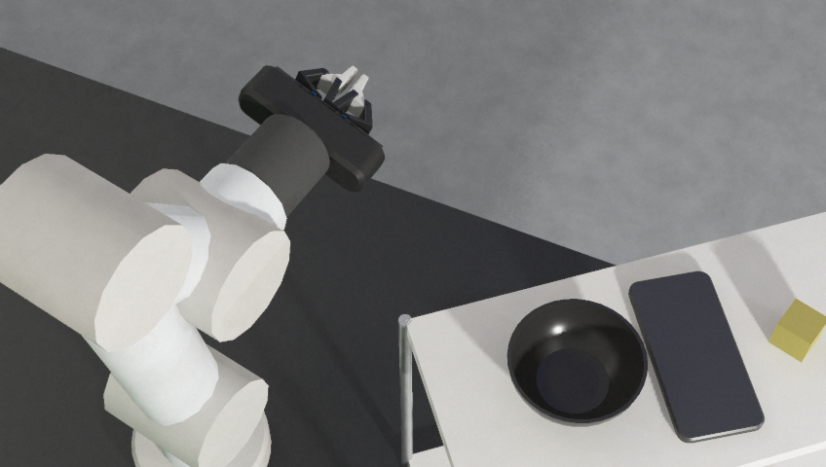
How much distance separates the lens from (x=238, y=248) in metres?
1.001

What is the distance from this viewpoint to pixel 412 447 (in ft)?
4.127

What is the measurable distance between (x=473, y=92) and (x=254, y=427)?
1635 millimetres

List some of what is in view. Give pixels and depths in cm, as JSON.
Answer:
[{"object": "block", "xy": [798, 330], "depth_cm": 101.0}, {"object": "phone", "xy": [695, 357], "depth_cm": 102.1}]

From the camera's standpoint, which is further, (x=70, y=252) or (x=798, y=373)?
(x=798, y=373)

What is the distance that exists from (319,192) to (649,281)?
0.523 meters

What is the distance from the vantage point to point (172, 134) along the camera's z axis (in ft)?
5.001

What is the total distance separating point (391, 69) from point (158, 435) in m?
1.735

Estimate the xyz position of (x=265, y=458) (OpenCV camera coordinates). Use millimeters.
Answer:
(-147, 224, 1272)

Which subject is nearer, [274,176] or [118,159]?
[274,176]

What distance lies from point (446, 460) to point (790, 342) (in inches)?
15.56

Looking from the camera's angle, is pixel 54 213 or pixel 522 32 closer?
pixel 54 213

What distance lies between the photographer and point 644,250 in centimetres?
253.8

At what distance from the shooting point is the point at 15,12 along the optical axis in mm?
2898

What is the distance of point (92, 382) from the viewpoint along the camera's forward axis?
1.342m

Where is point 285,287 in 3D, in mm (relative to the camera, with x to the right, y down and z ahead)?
(-140, 59, 1406)

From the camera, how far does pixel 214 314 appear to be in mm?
1005

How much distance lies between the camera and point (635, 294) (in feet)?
3.457
